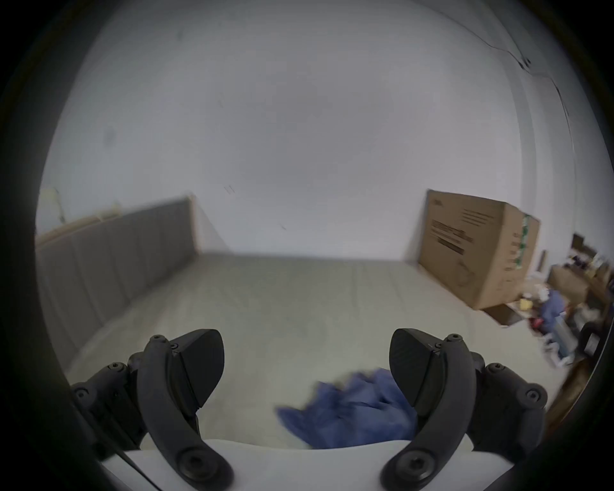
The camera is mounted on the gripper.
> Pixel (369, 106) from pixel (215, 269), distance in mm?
Somewhere around 1291 millimetres.
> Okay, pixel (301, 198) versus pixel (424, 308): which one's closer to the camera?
Pixel (424, 308) is in front.
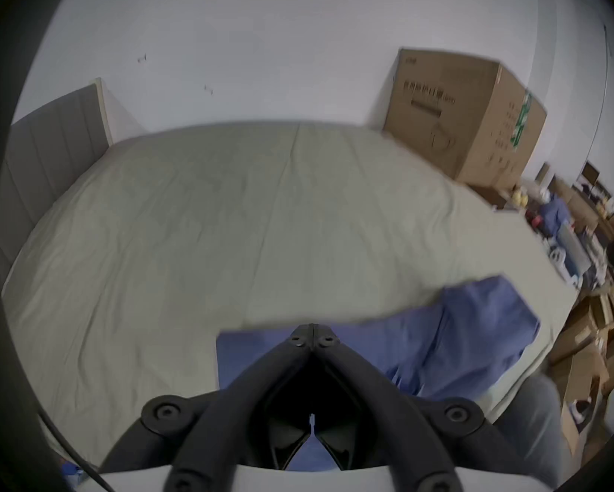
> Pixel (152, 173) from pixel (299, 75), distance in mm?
Somewhere around 758 millimetres.
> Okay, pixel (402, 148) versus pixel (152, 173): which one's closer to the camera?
Pixel (152, 173) is in front.
